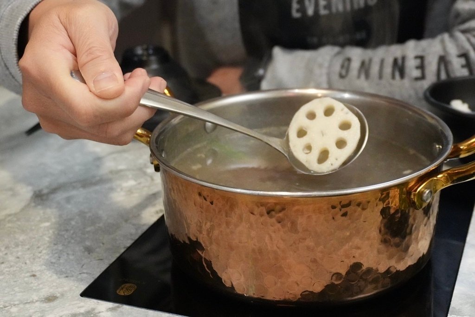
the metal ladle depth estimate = 569 millimetres
